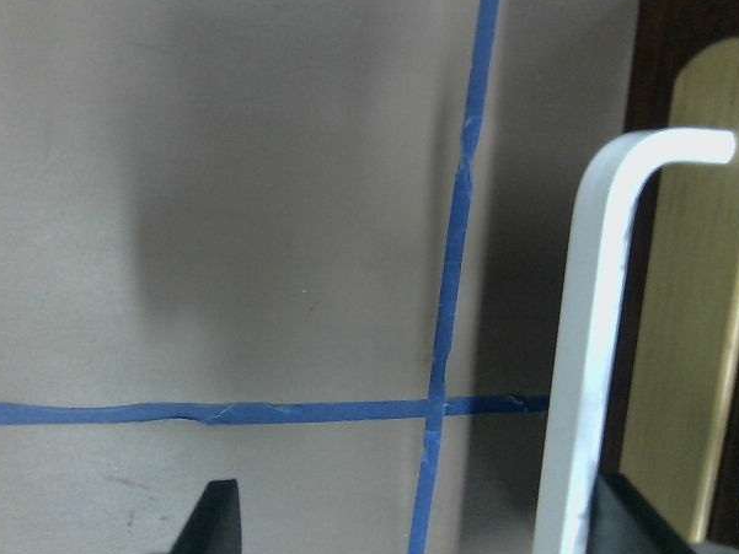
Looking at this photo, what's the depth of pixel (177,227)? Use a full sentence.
The camera depth at pixel (177,227) is 24.8 cm.
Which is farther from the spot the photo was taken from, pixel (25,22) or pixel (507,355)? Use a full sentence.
From the camera's viewpoint, the farther of pixel (25,22) and pixel (507,355) is pixel (507,355).
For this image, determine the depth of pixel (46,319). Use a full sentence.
Pixel (46,319) is at a depth of 23.8 cm.
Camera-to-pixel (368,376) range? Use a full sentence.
In camera coordinates, pixel (368,376) has a depth of 28.8 cm.
